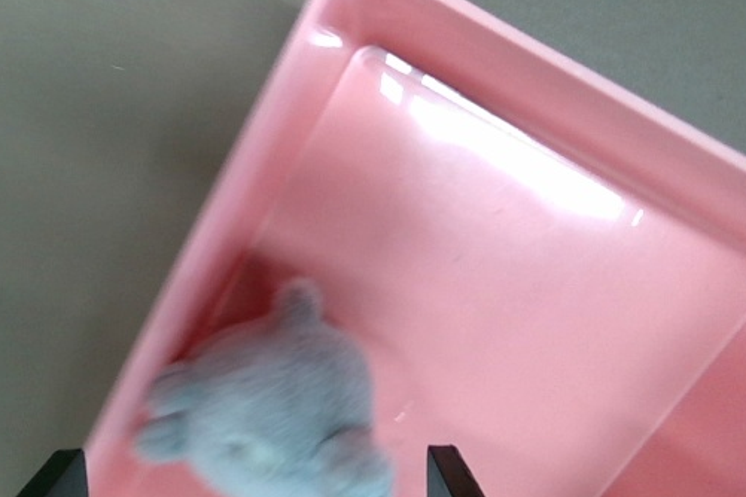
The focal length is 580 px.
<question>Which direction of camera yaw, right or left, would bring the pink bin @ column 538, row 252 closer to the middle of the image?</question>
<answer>right</answer>
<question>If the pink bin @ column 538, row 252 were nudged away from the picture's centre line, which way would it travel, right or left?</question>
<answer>right</answer>
